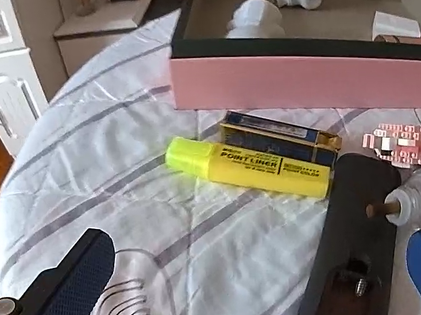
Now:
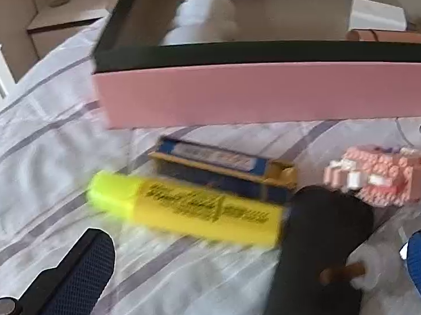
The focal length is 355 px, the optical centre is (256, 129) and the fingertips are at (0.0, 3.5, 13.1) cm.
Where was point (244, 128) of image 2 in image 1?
[292, 111]
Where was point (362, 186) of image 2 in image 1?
[392, 148]
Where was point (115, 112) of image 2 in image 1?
[182, 95]
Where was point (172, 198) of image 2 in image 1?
[241, 158]
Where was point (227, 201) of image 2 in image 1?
[286, 161]
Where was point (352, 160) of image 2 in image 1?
[384, 129]
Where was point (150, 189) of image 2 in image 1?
[223, 151]
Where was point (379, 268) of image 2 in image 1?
[409, 207]
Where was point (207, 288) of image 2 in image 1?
[272, 228]
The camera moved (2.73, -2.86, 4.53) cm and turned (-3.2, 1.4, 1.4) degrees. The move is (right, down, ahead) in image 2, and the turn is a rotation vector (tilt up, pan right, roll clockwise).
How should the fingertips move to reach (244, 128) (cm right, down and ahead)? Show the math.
Same point in image 1: (292, 111)
Lens distortion: small
Corrected for the turn = (292, 111) rotated by (3.2, -1.4, -1.4) degrees = (283, 90)
Disparity in x = 283 − 244 = 39 px
Pixels from centre = 283 − 256 = 27 px
Depth = (focal length × move right − pixels from centre × move ahead) / disparity = (355 × 2.73 − 27 × 4.53) / 39 = (969.15 − 122.31) / 39 = 846.84 / 39 = 21.7 cm
Right of the camera = (x − centre x) × depth / focal length = (244 − 256) × 21.7 / 355 = -0.7 cm
Down from the camera = (y − centre y) × depth / focal length = (128 − 129) × 21.7 / 355 = -0.1 cm
Offset = (right, down, depth) − fingertips = (-0.7, -0.1, 21.7) − (0.0, 3.5, 13.1) = (-0.7, -3.6, 8.6) cm
Between the fingers? no
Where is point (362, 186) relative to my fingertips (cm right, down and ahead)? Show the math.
Same point in image 1: (392, 148)
Lens distortion: small
Corrected for the turn = (392, 148) rotated by (3.2, -1.4, -1.4) degrees = (382, 125)
Disparity in y = 125 − 186 = -61 px
Pixels from centre = 125 − 129 = -4 px
Depth = (focal length × move down − pixels from centre × move ahead) / disparity = (355 × (-2.86) − (-4) × 4.53) / (-61) = (-1015.3 − (-18.12)) / (-61) = -997.18 / (-61) = 16.3 cm
Right of the camera ≈ 5.1 cm
Down from the camera ≈ 2.7 cm
Offset = (right, down, depth) − fingertips = (5.1, 2.7, 16.3) − (0.0, 3.5, 13.1) = (5.1, -0.8, 3.2) cm
Between the fingers? no
